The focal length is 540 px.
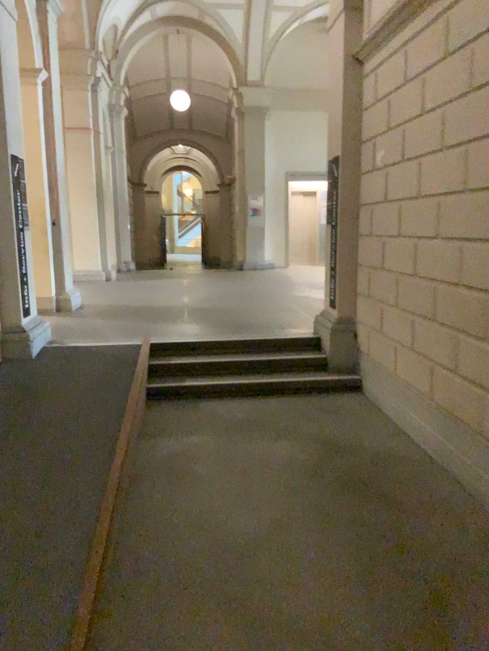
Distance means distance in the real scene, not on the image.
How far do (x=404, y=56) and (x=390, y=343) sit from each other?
2.18 meters

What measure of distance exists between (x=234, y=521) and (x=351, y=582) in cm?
74

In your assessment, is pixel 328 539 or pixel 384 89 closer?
pixel 328 539

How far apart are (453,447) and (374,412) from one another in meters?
1.30

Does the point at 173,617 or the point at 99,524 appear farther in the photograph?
the point at 99,524

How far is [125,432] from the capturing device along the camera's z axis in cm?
366

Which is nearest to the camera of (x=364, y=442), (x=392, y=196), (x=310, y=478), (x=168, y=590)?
(x=168, y=590)

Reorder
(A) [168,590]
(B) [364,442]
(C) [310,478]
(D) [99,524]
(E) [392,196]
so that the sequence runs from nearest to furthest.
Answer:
1. (A) [168,590]
2. (D) [99,524]
3. (C) [310,478]
4. (B) [364,442]
5. (E) [392,196]

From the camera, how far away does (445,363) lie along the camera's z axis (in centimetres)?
354

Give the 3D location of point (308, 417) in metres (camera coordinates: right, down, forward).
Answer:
(0.54, 0.83, 4.57)

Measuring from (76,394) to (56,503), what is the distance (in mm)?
1497

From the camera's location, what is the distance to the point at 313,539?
9.06 ft

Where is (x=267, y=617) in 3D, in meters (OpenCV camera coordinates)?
(0.10, 1.23, 2.22)

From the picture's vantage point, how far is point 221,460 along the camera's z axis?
3697mm

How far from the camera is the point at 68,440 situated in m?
3.50

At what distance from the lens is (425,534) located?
9.20ft

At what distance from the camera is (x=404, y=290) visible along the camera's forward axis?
4.13 m

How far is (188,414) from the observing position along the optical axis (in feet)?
15.2

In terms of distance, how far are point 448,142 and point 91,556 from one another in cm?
304

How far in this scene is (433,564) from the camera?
8.38 feet

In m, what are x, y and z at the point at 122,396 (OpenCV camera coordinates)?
(-0.94, 0.61, 4.22)

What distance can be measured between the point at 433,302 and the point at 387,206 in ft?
3.63
